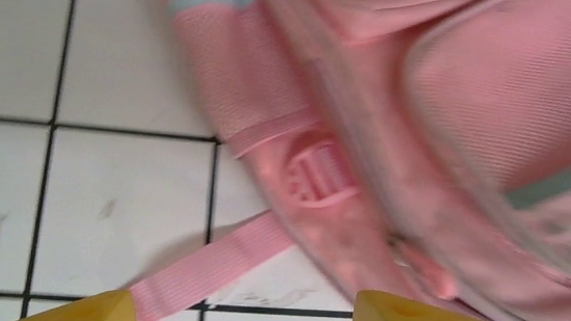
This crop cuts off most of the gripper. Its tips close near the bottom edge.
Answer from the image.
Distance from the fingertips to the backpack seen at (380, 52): 17 cm.
